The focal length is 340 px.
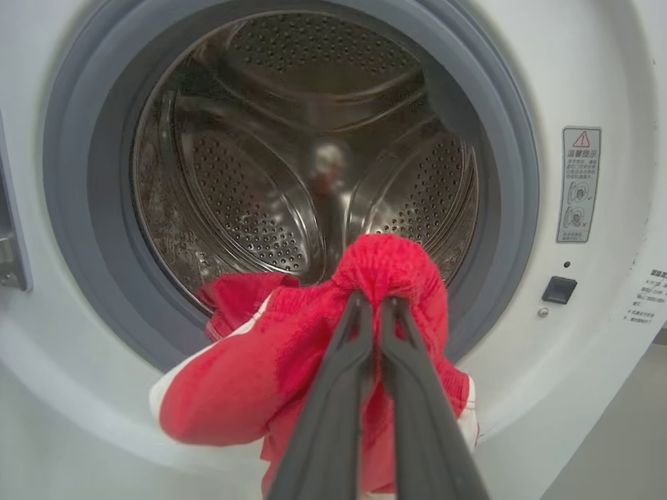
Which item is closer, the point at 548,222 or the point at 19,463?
the point at 548,222

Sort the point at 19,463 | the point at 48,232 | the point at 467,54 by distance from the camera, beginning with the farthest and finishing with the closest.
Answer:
the point at 19,463 > the point at 48,232 > the point at 467,54

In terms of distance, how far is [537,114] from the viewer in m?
0.187

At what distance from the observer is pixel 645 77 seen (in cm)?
16.2

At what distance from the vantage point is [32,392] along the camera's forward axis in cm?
27.2

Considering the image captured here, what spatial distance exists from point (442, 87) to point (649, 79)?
11.7 cm

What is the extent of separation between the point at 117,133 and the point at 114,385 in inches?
7.79

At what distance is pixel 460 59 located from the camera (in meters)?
0.173

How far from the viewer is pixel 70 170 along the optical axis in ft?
0.697

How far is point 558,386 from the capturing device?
0.259 metres

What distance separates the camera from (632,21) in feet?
0.495

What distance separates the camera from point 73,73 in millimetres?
189

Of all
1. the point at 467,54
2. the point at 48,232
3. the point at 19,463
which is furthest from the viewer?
the point at 19,463

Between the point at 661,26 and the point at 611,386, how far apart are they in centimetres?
27.0

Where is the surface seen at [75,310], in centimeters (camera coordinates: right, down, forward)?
(-18.5, 4.3, 25.9)

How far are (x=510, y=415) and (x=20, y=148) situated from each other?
400mm

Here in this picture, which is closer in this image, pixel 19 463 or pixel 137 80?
pixel 137 80

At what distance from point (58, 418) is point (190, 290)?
13.6 centimetres

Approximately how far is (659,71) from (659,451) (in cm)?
90.1

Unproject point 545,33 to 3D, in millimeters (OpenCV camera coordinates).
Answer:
(117, -121, 167)

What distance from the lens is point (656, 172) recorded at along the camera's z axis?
18.3cm

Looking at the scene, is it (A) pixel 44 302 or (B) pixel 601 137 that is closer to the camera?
(B) pixel 601 137

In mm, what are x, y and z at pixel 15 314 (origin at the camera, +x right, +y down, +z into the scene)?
(-229, 46, 260)
